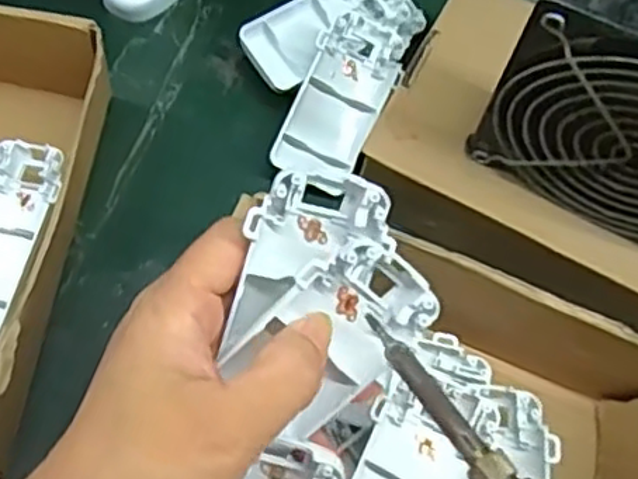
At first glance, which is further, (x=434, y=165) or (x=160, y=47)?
(x=160, y=47)

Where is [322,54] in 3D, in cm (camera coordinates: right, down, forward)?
(0.2, -10.0, 42.9)

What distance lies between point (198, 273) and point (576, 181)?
7.39 inches

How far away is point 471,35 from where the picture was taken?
1.383 ft

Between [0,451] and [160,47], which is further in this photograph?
[160,47]

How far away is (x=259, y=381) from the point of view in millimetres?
261

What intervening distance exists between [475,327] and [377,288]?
137 mm

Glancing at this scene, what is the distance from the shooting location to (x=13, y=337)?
0.327m

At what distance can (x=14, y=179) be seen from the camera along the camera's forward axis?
38.7 cm

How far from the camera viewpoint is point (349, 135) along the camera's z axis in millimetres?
432

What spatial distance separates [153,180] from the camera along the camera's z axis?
0.432 m

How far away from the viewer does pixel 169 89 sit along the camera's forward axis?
17.78 inches

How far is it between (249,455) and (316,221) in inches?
3.33

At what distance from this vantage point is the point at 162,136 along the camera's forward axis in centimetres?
44.2

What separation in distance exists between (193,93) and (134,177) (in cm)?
6.2

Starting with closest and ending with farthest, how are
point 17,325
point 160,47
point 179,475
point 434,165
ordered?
point 179,475
point 17,325
point 434,165
point 160,47

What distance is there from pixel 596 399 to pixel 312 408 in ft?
0.540

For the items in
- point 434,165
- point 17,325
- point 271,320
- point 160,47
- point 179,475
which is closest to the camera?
point 179,475

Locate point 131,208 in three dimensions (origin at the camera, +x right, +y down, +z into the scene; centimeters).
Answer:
(-10.1, -1.6, 42.4)

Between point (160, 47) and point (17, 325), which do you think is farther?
point (160, 47)

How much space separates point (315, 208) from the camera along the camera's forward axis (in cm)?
29.4

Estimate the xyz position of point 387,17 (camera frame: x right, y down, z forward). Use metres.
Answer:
(0.039, -0.128, 0.461)

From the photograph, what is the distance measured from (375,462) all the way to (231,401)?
0.098 metres
